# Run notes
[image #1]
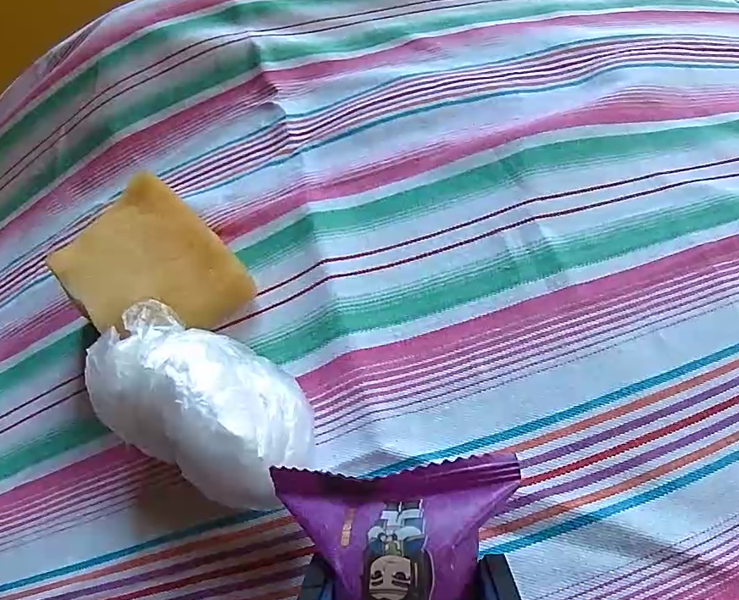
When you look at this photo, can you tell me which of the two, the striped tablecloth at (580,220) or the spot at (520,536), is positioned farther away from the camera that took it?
The striped tablecloth at (580,220) is more distant.

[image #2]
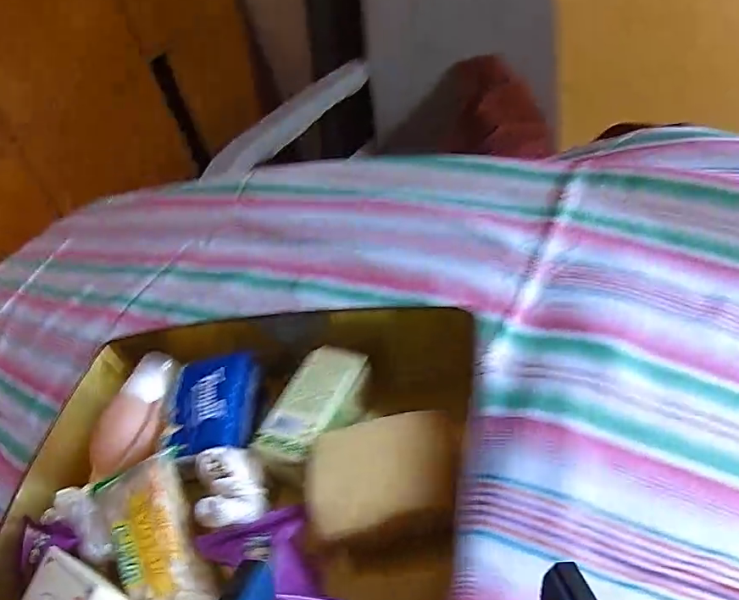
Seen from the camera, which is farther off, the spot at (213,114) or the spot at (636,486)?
The spot at (213,114) is deeper.

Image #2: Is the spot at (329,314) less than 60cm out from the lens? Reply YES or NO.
YES

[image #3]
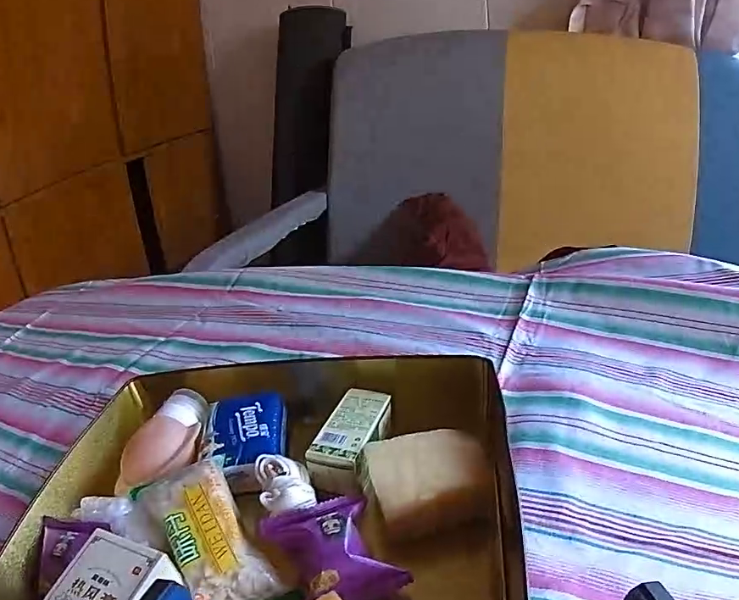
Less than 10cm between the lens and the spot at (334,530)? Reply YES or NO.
NO

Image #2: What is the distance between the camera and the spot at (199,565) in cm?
I'd say 21.1cm.

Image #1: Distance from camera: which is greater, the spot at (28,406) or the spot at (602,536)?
The spot at (28,406) sits farther back.

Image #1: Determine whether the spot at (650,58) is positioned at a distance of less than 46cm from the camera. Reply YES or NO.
YES

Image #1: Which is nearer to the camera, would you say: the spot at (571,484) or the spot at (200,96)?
The spot at (571,484).

